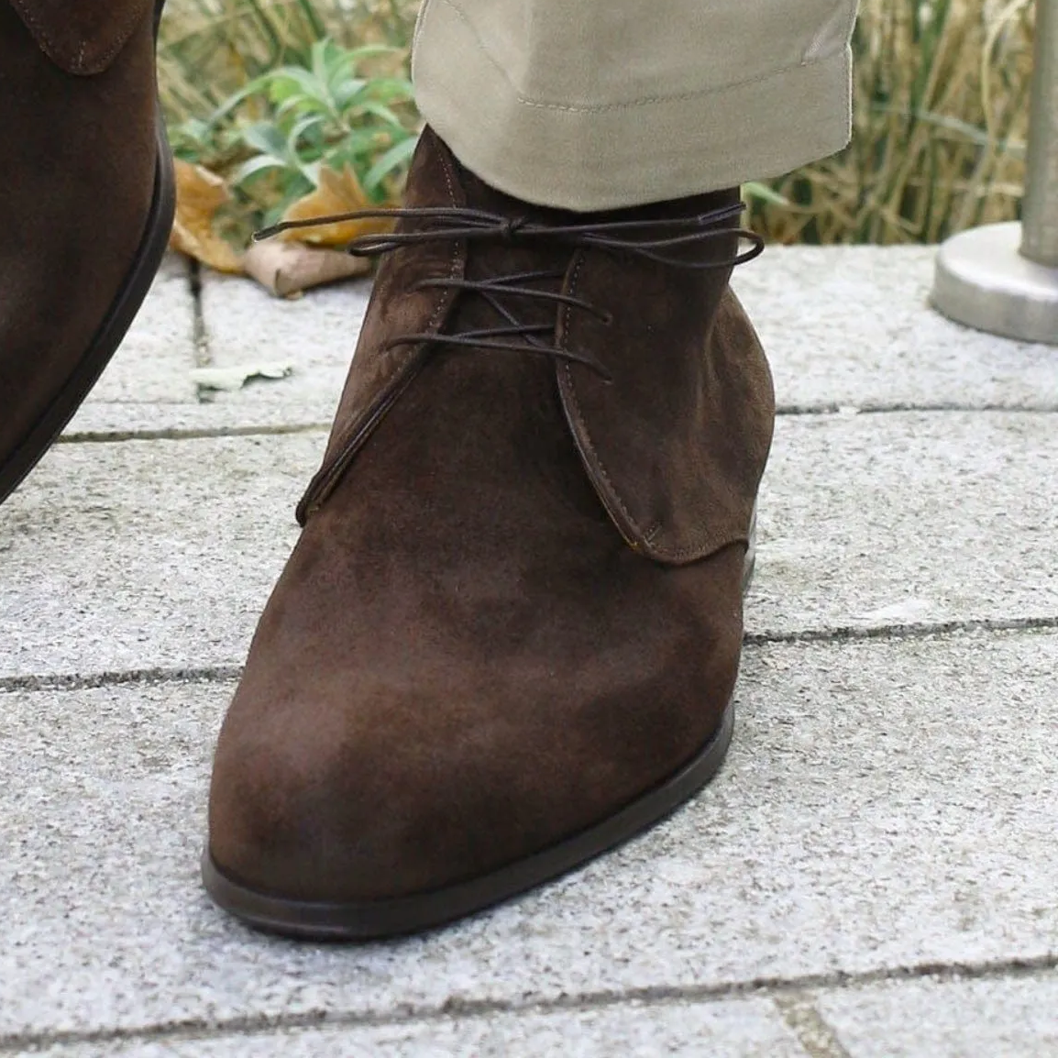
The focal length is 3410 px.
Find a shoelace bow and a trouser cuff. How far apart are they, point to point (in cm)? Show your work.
Shoelace bow: pixel (548, 277), depth ≈ 77.9 cm
Trouser cuff: pixel (620, 130), depth ≈ 75.3 cm
Difference in the image plane ≈ 3.6 cm
Depth difference = 77.9 − 75.3 = 2.6 cm
Distance = √(difference in the image plane² + depth difference²) = √(3.6² + 2.6²) = 4.4 cm
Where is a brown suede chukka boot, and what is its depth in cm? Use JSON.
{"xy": [24, 57], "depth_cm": 89.8}
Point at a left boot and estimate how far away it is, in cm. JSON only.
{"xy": [502, 567], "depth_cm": 76.5}
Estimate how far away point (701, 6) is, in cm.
74.8
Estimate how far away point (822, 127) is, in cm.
77.1
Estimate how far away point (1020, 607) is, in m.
0.874
